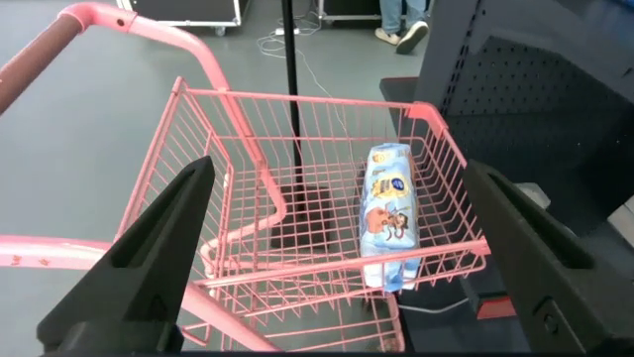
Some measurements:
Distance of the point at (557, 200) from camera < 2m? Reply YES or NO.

YES

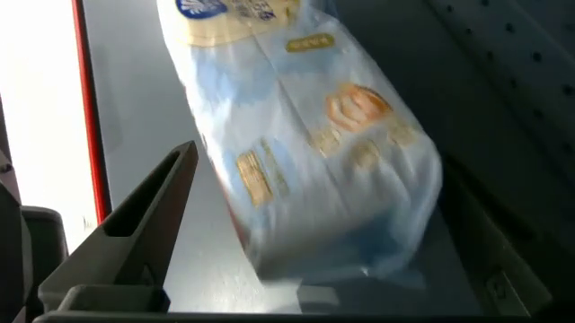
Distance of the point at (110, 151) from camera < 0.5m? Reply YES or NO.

YES

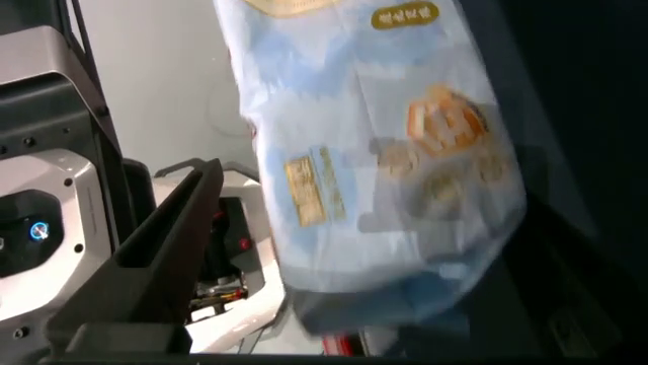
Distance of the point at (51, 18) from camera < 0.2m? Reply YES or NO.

NO

